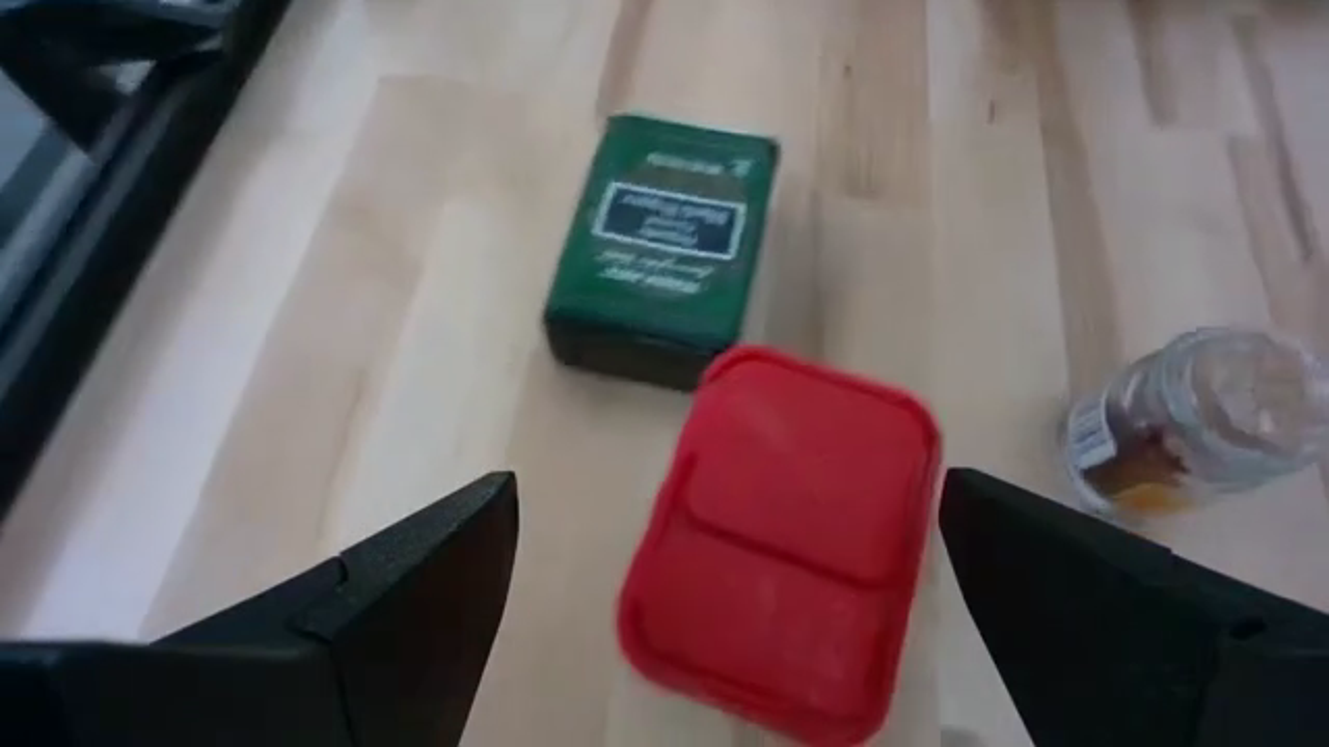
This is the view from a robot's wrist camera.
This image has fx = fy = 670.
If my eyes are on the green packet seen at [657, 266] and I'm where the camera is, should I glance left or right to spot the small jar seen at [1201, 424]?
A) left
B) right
B)

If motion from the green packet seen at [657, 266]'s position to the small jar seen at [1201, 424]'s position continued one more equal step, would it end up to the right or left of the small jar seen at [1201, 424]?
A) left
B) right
B)

